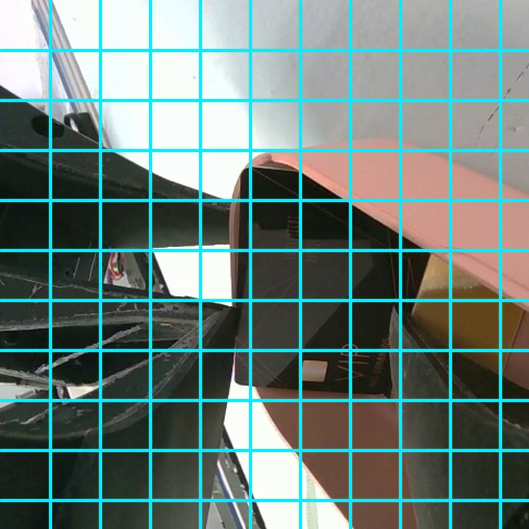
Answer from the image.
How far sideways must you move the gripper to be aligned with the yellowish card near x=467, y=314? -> right by 4.0 cm
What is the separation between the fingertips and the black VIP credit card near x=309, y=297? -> 0.8 cm
